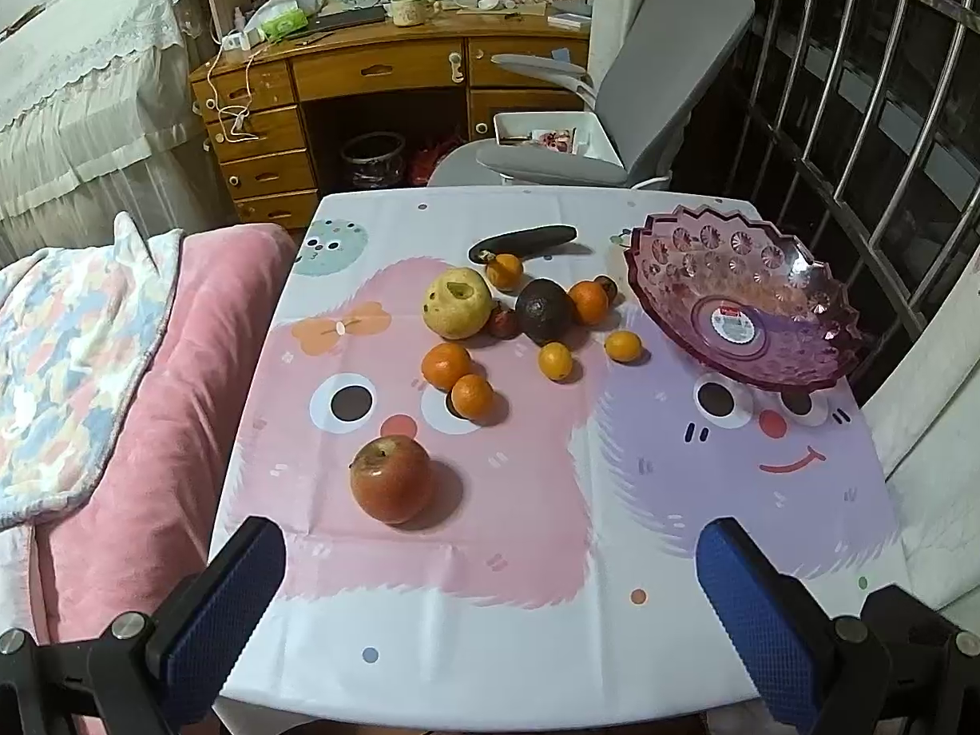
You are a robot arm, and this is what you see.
Q1. With the gripper opened to 0.04 m, will the yellow pear fit between the fingers?
A. No B. Yes
A1. A

Q2. What's the distance from my viewpoint to the grey office chair?
A. 0.905 m B. 0.524 m C. 2.694 m D. 1.561 m
A2. A

Q3. How far into the scene is the dark cucumber, counting from the camera?
A. 1.243 m B. 0.834 m C. 1.850 m D. 0.560 m
A3. D

Q4. Work out which of the table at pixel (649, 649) and the yellow pear is closer to the camera.
A. the table B. the yellow pear
A4. A

Q5. In the real world, how wide is the red apple?
A. 0.044 m B. 0.069 m C. 0.018 m D. 0.028 m
A5. B

Q6. So which is further, the red apple or the dark avocado?
A. the dark avocado B. the red apple
A6. A

Q7. how far is it the dark avocado at pixel (543, 311) to the yellow pear at pixel (458, 303)
A. 0.160 m B. 0.082 m
A7. B

